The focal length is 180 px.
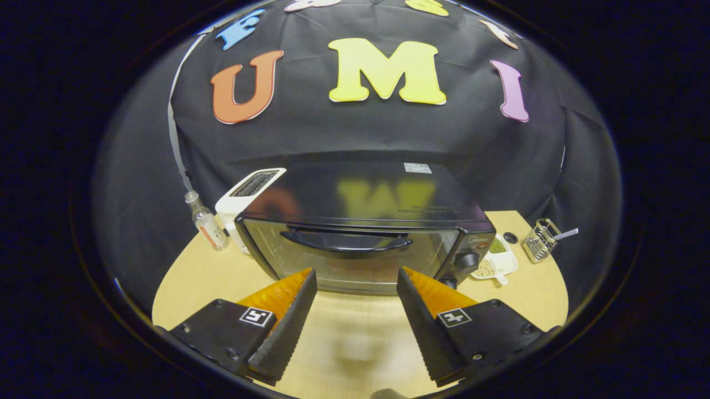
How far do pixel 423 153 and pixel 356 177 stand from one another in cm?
32.1

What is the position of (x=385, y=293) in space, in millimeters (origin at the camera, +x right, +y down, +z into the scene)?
(45, 186, 277)

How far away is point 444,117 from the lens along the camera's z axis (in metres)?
0.44

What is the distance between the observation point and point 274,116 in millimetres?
456

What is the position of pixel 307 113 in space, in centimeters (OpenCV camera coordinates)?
(-15.9, -30.8, 46.2)

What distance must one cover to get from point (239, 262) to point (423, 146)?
0.63 metres

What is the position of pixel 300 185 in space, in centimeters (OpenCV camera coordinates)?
(-9.2, -2.9, 26.5)

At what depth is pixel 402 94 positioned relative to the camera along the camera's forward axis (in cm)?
42.4

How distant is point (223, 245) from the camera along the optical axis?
36.9 cm

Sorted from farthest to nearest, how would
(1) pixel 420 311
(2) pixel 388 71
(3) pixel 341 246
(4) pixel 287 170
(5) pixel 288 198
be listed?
1. (2) pixel 388 71
2. (4) pixel 287 170
3. (5) pixel 288 198
4. (3) pixel 341 246
5. (1) pixel 420 311

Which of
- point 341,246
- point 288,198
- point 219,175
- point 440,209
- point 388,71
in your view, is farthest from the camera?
point 219,175

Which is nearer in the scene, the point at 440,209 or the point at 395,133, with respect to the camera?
the point at 440,209

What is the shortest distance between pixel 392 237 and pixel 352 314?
0.20 m

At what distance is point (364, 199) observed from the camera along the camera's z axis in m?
0.22

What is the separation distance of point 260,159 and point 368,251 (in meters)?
0.55

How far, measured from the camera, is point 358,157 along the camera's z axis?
0.53m

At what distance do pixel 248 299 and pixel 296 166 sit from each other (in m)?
0.32

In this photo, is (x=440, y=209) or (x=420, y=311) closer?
(x=420, y=311)

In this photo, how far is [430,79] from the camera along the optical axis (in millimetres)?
384

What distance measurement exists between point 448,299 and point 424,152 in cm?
50.6

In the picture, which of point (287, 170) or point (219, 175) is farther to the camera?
point (219, 175)

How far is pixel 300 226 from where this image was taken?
18.6 centimetres

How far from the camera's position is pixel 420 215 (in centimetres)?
19.1
